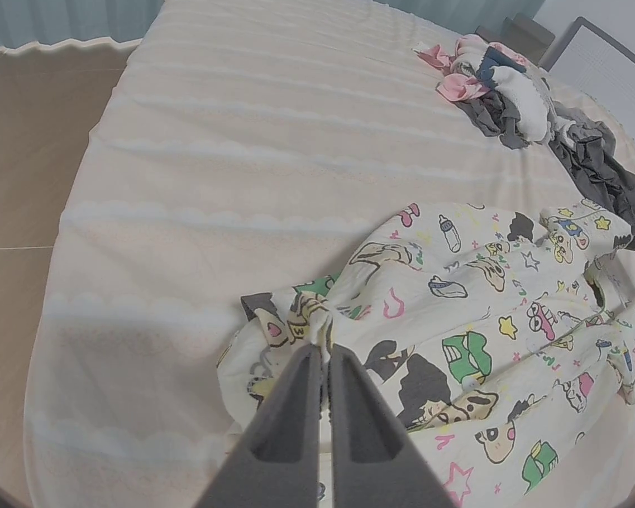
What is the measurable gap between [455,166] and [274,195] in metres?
0.26

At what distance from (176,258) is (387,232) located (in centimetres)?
15.0

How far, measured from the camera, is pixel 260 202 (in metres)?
0.23

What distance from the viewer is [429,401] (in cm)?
15.8

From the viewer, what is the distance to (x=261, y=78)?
0.33 meters

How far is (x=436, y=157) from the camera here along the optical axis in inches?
13.51

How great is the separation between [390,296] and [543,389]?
0.15 metres

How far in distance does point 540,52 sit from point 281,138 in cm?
206.9

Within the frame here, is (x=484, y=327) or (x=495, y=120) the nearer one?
(x=484, y=327)

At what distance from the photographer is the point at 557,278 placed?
9.62 inches

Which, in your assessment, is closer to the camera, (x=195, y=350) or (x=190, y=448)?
(x=190, y=448)

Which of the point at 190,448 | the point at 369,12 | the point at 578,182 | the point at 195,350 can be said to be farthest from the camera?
the point at 369,12

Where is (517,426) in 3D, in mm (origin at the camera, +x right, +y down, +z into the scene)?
(125, 117, 153)

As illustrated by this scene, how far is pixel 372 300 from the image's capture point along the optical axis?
0.499 feet

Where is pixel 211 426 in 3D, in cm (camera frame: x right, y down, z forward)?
(-5.8, 9.7, 14.8)

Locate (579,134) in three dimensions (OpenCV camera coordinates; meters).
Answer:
(0.679, -0.273, 0.535)

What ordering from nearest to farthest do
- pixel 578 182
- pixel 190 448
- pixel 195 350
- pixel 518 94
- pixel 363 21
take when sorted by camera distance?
pixel 190 448 → pixel 195 350 → pixel 518 94 → pixel 578 182 → pixel 363 21

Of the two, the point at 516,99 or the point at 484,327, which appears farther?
the point at 516,99

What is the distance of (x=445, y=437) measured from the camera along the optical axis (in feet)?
0.45

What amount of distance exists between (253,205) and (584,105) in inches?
60.45

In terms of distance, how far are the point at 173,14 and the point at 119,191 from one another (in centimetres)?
43.4

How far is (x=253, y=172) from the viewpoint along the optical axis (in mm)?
244

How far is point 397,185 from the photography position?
0.28m
